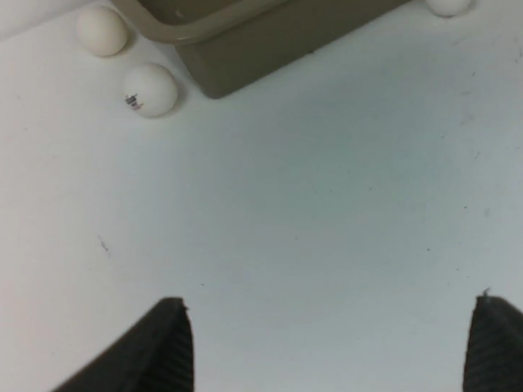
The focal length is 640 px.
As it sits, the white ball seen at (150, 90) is 39mm tall.
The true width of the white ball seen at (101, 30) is 39mm.
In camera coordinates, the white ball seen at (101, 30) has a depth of 517mm.
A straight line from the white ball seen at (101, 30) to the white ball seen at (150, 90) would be 91mm long.
